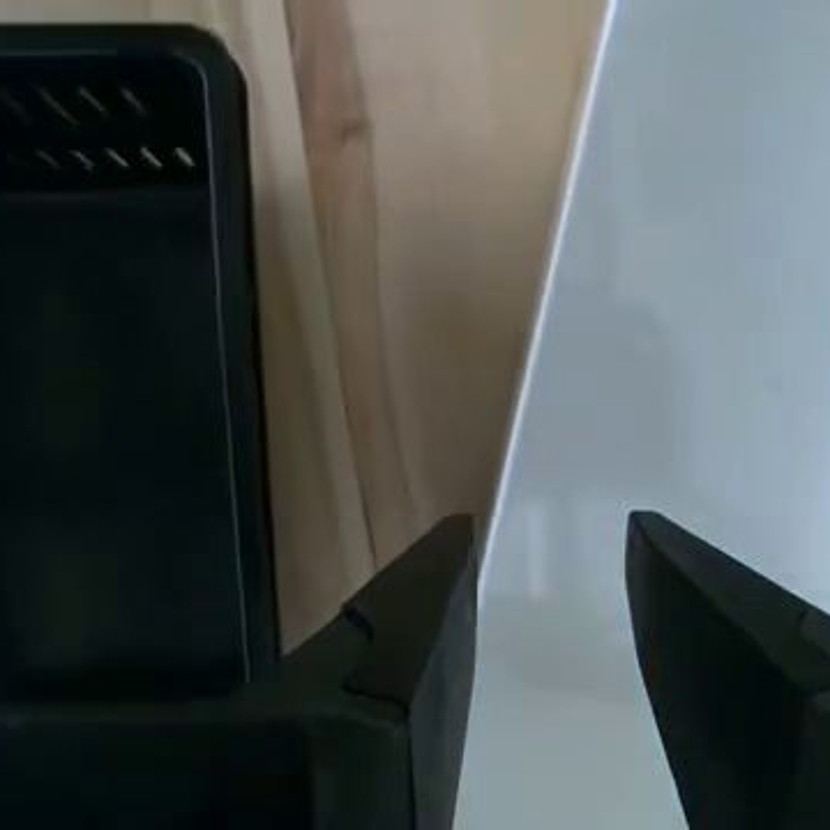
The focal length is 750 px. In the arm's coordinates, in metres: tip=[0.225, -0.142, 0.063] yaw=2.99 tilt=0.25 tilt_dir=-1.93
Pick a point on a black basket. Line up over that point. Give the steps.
Black basket: pixel (12, 542)
Where the gripper would land: (518, 465)
Error right in the image ≈ -0.125 m
Error up in the image ≈ -0.018 m
Image right, in the arm's axes = (cos(yaw), sin(yaw)) = (cos(2.99), sin(2.99)) = (-0.989, 0.151)
Image up, in the arm's axes = (-sin(yaw), cos(yaw)) = (-0.151, -0.989)
Move = error right × image right + error up × image up = -0.125 × (-0.989, 0.151) + (-0.018) × (-0.151, -0.989) = (0.126, -0.001) m
New position = tip + move = (0.225, -0.142) + (0.126, -0.001) = (0.351, -0.143) m
Distance to move = √(0.126² + (-0.001)²) = 0.126 m
Lined up before moving (within 0.02 m)? 0.126 ≥ 0.02, so no
